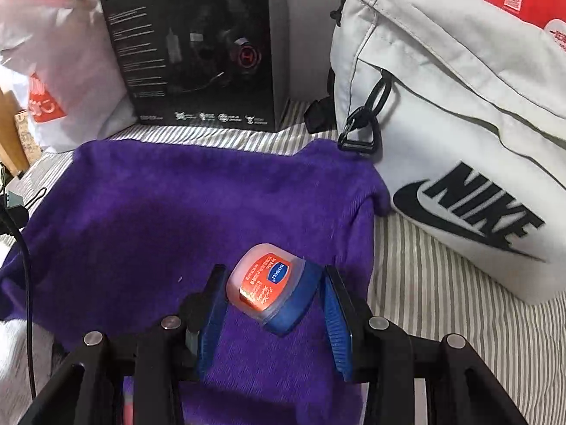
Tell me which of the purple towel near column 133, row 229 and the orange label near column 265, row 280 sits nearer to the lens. the orange label
